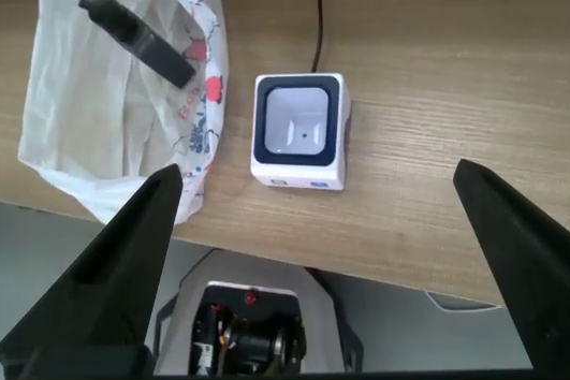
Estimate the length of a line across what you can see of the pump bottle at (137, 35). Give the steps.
Actual span ~ 3.5 cm
Endpoints: (126, 50), (147, 25)
Apparent span = sqrt((147 - 126)**2 + (50 - 25)**2) = 33 px
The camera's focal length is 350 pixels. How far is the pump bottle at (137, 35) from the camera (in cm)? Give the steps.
Depth = focal length * actual span / apparent span = 350 * 3.5 / 33 = 37.1 cm
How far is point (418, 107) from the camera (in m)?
0.386
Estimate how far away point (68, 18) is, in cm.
41.5
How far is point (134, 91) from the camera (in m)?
0.470
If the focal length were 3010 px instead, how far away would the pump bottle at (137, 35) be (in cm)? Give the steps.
Depth = focal length * actual span / apparent span = 3010 * 3.5 / 33 = 319.2 cm
